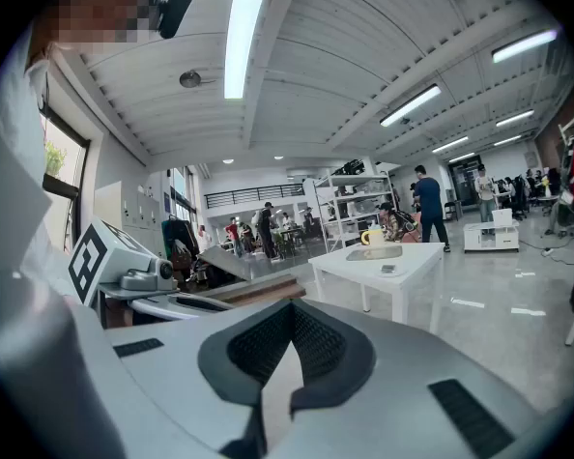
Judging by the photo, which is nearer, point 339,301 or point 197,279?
point 339,301

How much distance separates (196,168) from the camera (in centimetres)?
597.5

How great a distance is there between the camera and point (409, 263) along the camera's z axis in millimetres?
572

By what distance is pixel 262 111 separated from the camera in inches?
74.33

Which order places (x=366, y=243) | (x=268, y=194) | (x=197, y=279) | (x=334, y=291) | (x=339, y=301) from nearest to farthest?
1. (x=366, y=243)
2. (x=339, y=301)
3. (x=334, y=291)
4. (x=197, y=279)
5. (x=268, y=194)

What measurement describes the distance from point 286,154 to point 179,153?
6.864 ft

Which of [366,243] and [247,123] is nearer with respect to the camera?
[366,243]

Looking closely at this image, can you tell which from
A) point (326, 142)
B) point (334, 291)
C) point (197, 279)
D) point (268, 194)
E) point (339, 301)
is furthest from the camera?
point (268, 194)

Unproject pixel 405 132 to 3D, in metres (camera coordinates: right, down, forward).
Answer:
(3.094, -2.547, 2.727)

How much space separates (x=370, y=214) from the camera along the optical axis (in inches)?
110.53

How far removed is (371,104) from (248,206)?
5.736m

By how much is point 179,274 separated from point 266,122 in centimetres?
323.6

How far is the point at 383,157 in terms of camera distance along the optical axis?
4031 mm

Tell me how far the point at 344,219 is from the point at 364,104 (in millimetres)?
2151

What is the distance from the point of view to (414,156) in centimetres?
404.1

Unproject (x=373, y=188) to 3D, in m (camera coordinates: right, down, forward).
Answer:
(1.996, -0.939, 2.991)

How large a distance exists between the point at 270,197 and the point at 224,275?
15.297 feet

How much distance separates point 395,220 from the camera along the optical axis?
6.534 ft

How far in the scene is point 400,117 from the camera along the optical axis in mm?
1710

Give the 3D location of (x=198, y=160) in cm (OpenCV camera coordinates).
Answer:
(-158.9, -121.5, 225.2)

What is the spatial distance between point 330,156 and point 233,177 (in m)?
4.771

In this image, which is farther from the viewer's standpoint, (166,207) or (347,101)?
(166,207)

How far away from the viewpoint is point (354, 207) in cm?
321.8
